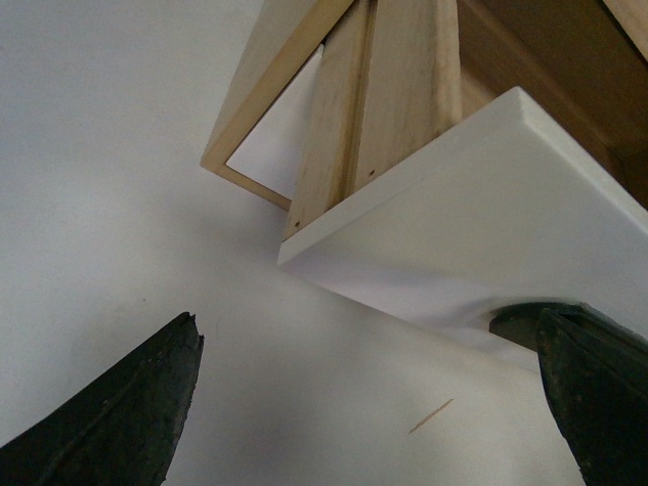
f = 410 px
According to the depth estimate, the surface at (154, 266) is 0.219 metres from the camera.
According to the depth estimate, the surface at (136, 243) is 0.219 metres from the camera.
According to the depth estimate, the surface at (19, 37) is 0.225 metres from the camera.
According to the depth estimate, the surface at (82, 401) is 0.068 metres from the camera.
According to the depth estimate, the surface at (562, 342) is 0.087 metres from the camera.
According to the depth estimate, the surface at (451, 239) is 0.093 metres from the camera.
